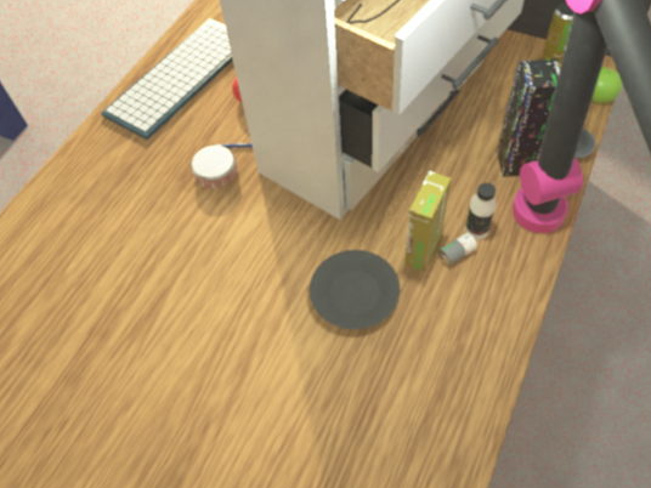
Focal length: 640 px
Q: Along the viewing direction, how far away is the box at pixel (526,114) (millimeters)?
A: Approx. 1090 mm.
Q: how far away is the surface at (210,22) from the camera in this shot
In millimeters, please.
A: Approx. 1507 mm.
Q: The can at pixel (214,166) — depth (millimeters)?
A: Approx. 1240 mm.
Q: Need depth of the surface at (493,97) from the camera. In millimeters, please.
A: Approx. 1349 mm.
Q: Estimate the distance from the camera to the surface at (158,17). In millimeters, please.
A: Approx. 2511 mm.
